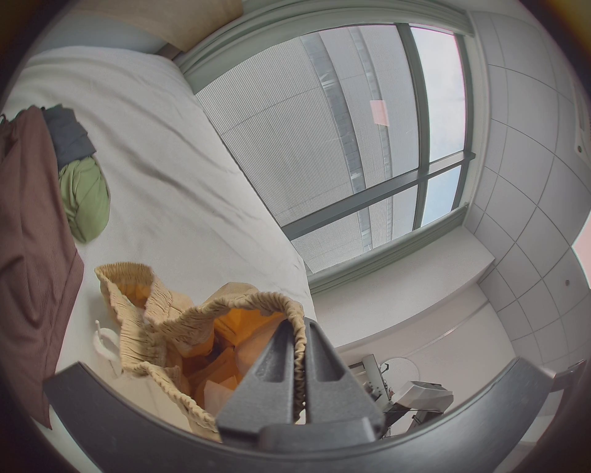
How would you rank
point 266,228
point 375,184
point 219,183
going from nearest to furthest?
point 219,183
point 266,228
point 375,184

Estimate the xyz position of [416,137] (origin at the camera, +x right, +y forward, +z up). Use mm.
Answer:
(1189, 1162, 975)

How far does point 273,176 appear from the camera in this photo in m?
1.226

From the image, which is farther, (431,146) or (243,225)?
(431,146)

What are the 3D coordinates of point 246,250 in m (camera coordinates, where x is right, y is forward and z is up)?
(-0.201, 0.638, -0.056)

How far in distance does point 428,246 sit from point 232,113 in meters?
2.849

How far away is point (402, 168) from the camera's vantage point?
1.384m

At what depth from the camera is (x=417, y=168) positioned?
1.392 metres

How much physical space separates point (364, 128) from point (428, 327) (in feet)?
8.981

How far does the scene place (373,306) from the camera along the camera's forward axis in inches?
71.91

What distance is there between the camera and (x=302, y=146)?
1107 mm

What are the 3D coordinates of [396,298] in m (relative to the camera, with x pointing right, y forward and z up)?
(1.296, 1.767, -0.799)

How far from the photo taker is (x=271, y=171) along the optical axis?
3.897 ft

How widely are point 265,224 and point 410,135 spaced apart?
156.2 centimetres

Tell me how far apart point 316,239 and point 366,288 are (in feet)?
3.494

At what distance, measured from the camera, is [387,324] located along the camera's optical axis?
1.627 metres

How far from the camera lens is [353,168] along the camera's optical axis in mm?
1308

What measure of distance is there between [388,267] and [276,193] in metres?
1.852

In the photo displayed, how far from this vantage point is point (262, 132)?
38.52 inches

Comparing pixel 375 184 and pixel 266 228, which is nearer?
pixel 266 228

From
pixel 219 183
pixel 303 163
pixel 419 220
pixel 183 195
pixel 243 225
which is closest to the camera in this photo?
pixel 183 195

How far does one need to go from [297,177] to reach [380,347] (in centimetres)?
252.1

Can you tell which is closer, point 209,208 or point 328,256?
point 209,208
